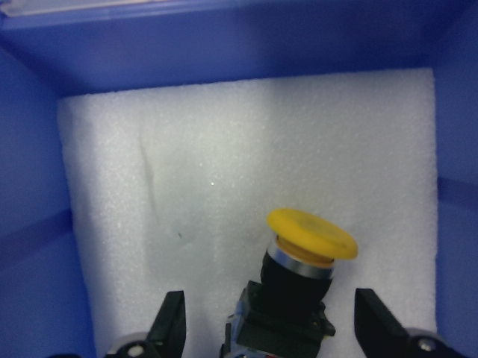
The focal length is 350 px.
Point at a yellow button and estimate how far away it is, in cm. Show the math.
Pixel: (309, 233)
Endpoints: (268, 223), (357, 248)
Apparent span = √((357 − 268)² + (248 − 223)²) = 92 px
Real span ≈ 3.6 cm
Depth = focal length × real span ÷ apparent span = 350 × 3.6 ÷ 92 = 13.7 cm
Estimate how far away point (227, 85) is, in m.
0.158
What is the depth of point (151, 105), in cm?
15.8
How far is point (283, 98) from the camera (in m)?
0.158
